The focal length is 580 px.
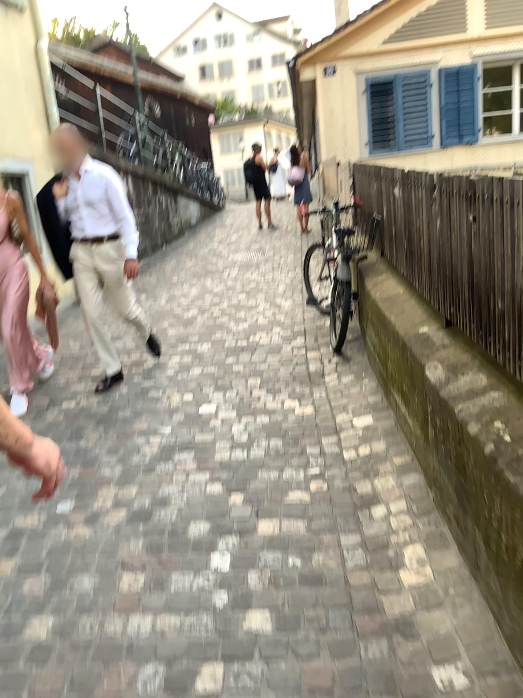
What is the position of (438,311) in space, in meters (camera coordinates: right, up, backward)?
(0.78, 0.16, -2.58)

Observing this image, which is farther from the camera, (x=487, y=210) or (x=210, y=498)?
(x=210, y=498)

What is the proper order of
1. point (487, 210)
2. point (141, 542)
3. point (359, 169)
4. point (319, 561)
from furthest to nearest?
point (359, 169) → point (141, 542) → point (319, 561) → point (487, 210)

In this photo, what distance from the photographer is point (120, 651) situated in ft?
5.99

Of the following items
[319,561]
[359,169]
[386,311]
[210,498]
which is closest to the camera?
[319,561]

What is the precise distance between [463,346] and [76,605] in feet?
5.63

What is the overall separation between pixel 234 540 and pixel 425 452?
2.79ft

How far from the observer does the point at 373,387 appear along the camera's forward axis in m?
3.61

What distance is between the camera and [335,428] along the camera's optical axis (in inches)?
125

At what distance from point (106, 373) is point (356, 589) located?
259 centimetres

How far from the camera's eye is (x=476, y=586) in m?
1.85

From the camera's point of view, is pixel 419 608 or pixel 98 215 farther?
pixel 98 215

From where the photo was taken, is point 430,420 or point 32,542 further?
point 32,542

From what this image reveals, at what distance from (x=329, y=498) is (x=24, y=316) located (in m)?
2.39

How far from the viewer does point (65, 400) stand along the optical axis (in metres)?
3.86

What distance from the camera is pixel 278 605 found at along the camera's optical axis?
1.98m

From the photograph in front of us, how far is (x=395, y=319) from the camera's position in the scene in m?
2.94

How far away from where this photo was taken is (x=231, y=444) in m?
3.12

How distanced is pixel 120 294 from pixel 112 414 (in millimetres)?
868

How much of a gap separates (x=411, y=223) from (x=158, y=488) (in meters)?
1.80

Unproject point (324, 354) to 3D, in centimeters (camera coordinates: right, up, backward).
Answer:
(46, -6, -431)

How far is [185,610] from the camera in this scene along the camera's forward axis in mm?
1980

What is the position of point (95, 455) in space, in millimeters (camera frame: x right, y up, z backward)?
(-890, -577, -3105)
